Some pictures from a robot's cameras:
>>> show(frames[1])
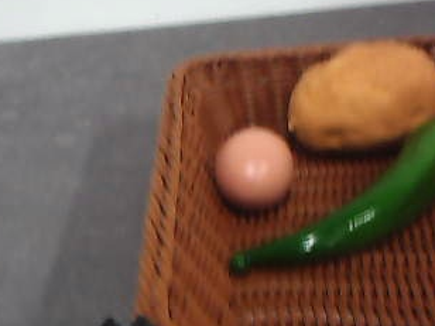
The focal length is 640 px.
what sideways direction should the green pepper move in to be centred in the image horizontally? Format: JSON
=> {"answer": "left"}
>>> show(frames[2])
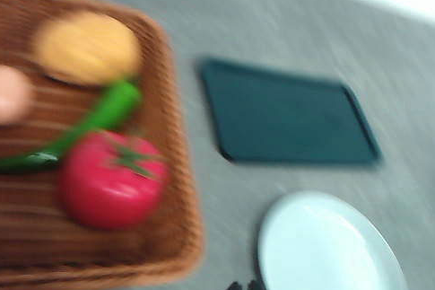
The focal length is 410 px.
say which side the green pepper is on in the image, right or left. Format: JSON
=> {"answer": "left"}
